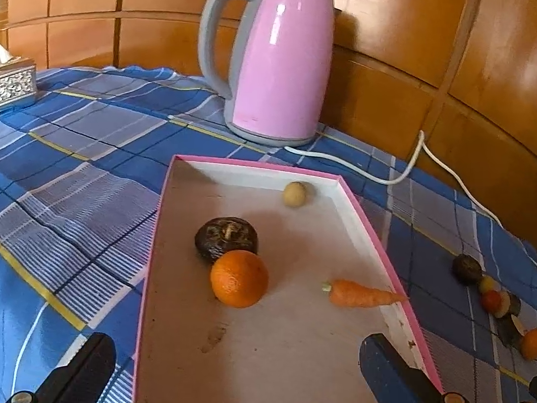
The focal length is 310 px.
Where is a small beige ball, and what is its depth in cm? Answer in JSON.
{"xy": [295, 193], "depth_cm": 29.9}
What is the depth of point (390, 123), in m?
0.48
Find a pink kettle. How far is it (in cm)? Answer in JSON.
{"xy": [277, 64], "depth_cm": 33.5}
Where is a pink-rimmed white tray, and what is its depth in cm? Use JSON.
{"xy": [368, 233], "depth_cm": 26.0}
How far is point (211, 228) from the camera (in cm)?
23.2
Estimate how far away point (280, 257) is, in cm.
25.4
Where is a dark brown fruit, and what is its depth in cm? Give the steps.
Position in the image: (226, 238)
Edges: (195, 245), (255, 231)
Apparent size = sqrt((255 - 195)^2 + (245 - 231)^2) = 62 px
Real size: about 4.8 cm
Depth = focal length * real size / apparent size = 310 * 4.8 / 62 = 24.0 cm
